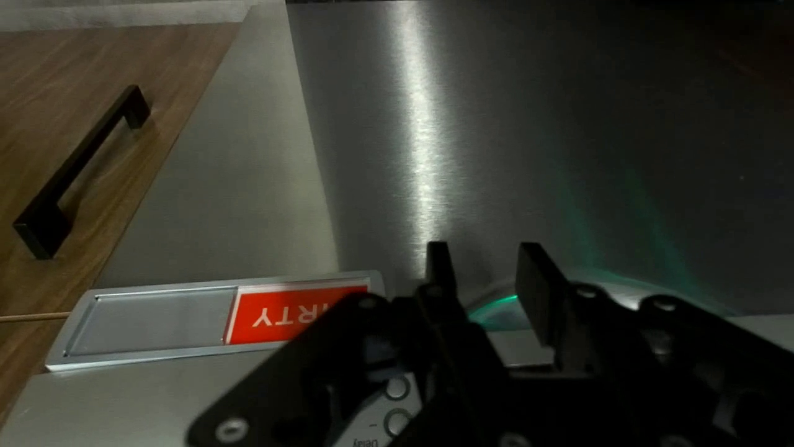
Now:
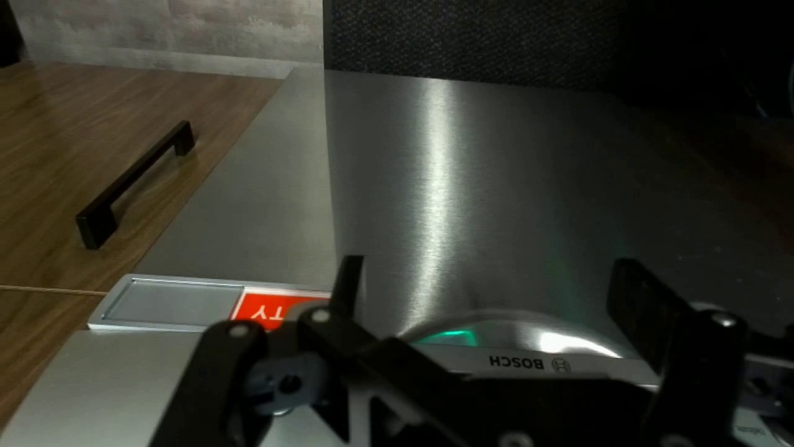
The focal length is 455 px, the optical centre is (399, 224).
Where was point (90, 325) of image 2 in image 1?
[50, 367]
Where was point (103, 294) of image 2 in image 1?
[65, 316]
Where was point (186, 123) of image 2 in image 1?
[134, 88]
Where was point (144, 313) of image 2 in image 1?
[117, 340]
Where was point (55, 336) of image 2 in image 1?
[13, 379]
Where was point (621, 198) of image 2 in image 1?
[654, 114]
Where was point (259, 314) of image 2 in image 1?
[262, 320]
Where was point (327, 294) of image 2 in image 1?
[341, 282]
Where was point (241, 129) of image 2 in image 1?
[202, 87]
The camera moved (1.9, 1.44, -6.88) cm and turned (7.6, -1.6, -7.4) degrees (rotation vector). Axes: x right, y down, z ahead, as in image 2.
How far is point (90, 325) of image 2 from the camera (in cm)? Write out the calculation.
Match in image 1: (50, 367)
Lens distortion: small
With the camera's turn undone = (50, 367) rotated by (-7.6, 1.6, 7.4) degrees = (35, 385)
Disparity in y = 385 - 325 = 60 px
Pixels from centre = 385 - 224 = 161 px
Depth = (focal length * move down - pixels from centre * move ahead) / disparity = (455 * 1.44 - 161 * (-6.88)) / 60 = (655.2 - (-1107.68)) / 60 = 1762.88 / 60 = 29.4 cm
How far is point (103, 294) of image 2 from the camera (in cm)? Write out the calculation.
Match in image 1: (65, 316)
Lens distortion: small
With the camera's turn undone = (65, 316) rotated by (-7.6, 1.6, 7.4) degrees = (62, 334)
Disparity in x = 62 - 103 = -41 px
Pixels from centre = 62 - 399 = -337 px
Depth = (focal length * move right - pixels from centre * move ahead) / disparity = (455 * 1.9 - (-337) * (-6.88)) / (-41) = (864.5 - 2318.56) / (-41) = -1454.06 / (-41) = 35.5 cm
